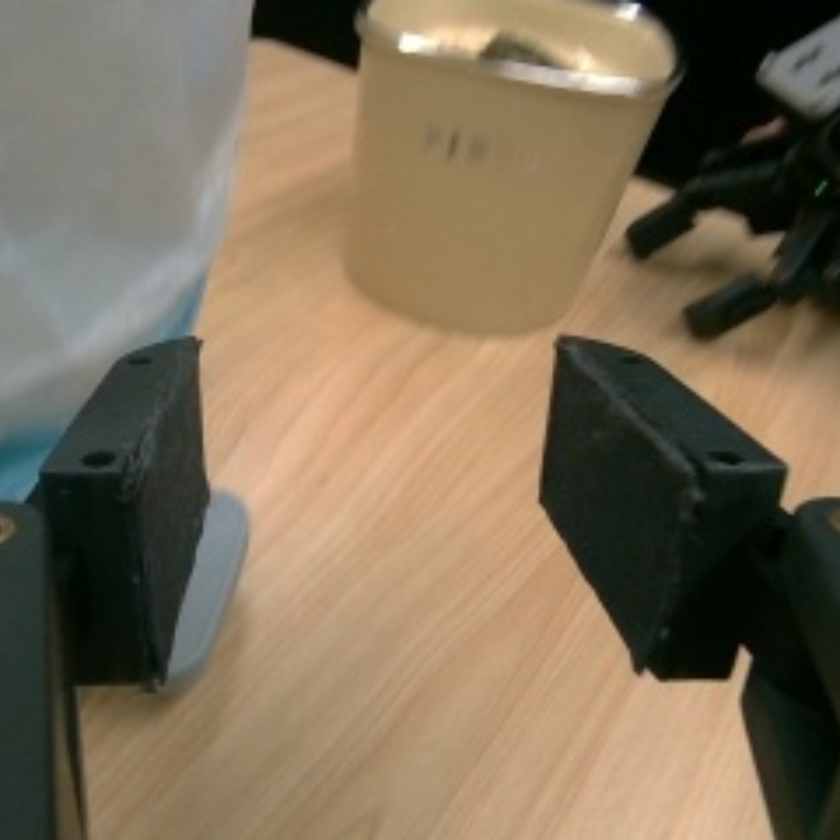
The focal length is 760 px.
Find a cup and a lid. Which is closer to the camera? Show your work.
Cup: at (512, 89), depth: about 30.0 cm
Lid: at (575, 43), depth: about 39.3 cm
Depths: 30.0 < 39.3
Closer to the camera: cup
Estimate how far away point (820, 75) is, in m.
0.349
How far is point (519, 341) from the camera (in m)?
0.389
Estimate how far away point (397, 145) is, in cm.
34.1
